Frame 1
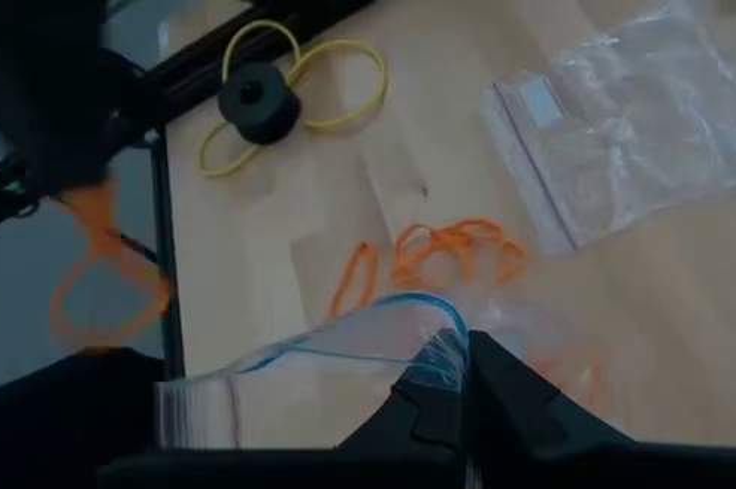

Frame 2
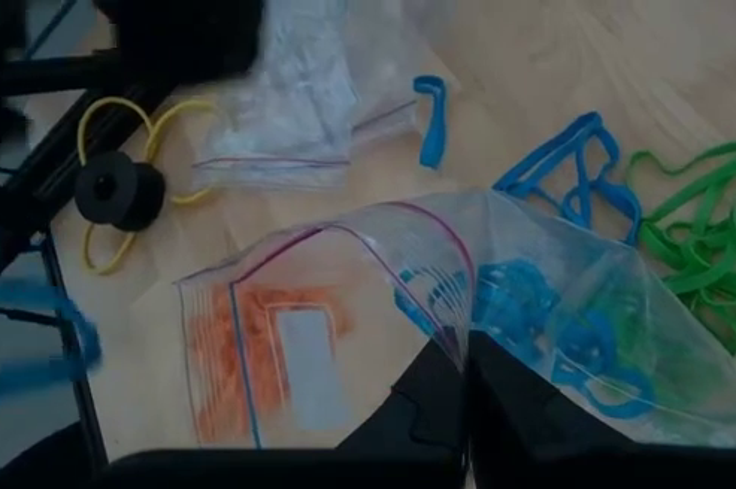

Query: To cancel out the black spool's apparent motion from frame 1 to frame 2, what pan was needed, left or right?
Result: Left.
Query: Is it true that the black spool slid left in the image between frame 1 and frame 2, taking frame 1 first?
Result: Yes.
